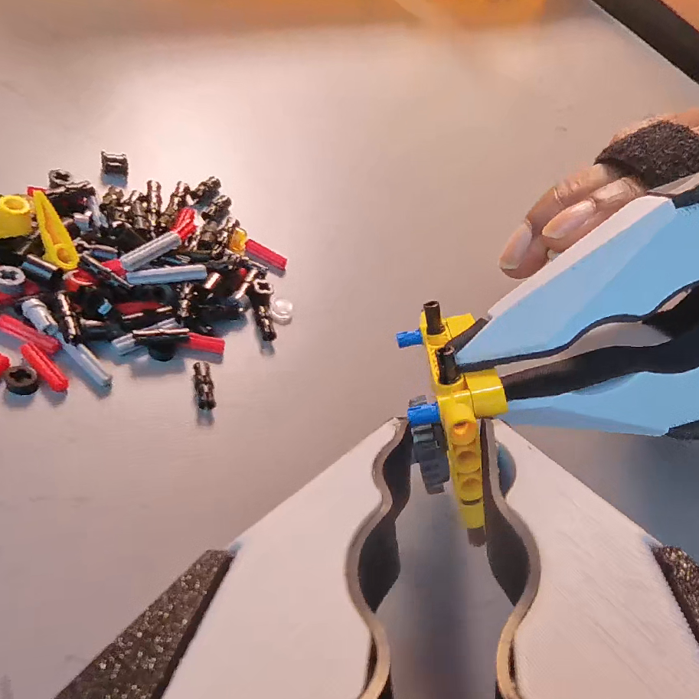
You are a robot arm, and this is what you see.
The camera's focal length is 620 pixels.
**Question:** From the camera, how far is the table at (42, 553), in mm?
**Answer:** About 161 millimeters

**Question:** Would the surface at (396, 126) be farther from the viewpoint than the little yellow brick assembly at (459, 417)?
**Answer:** Yes

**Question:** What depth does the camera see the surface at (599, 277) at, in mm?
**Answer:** About 149 millimeters

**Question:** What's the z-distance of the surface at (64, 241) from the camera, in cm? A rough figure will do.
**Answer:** About 22 centimeters

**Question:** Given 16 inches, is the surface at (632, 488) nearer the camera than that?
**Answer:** Yes

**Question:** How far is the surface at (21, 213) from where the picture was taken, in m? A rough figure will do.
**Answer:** About 0.22 meters

